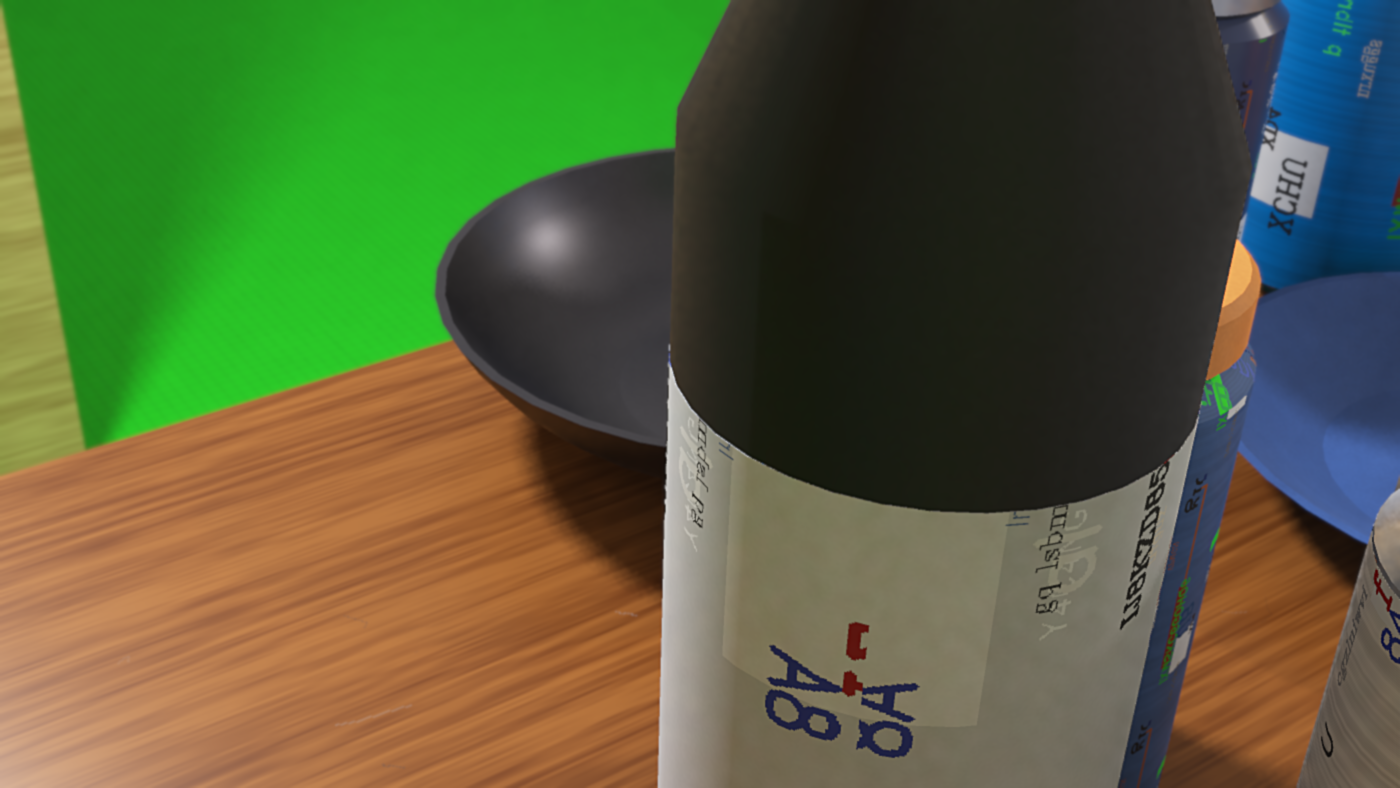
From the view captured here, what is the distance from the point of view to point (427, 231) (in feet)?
7.751

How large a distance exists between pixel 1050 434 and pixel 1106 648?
1.71 inches

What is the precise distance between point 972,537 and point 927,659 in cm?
2.1

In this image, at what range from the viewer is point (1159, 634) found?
0.340 m

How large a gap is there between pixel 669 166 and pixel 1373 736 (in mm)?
361

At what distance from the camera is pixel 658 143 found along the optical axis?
2.631 metres

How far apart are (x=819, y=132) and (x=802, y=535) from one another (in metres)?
0.055

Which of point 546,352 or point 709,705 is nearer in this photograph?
point 709,705

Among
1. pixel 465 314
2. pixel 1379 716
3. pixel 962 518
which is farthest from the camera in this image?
pixel 465 314

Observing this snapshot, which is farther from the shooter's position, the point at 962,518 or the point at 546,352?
the point at 546,352

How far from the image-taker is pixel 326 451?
49.1cm

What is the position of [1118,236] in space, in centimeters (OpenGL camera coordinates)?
(4.9, 1.8, -20.3)

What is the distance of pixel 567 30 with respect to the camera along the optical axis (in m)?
3.020

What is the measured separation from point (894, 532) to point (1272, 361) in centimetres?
33.2

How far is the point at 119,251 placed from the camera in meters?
2.287

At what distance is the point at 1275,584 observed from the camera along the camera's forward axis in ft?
1.487

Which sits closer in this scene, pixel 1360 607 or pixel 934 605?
pixel 934 605

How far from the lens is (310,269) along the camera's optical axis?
7.420 ft

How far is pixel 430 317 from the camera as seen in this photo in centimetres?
216.6

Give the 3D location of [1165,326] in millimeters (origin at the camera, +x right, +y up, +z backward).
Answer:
(57, 8, -214)

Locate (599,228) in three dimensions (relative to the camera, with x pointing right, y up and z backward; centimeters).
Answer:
(-3.2, 5.3, -56.0)

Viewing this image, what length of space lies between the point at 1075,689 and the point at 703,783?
2.36 inches

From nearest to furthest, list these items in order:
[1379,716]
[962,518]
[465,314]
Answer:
[962,518], [1379,716], [465,314]
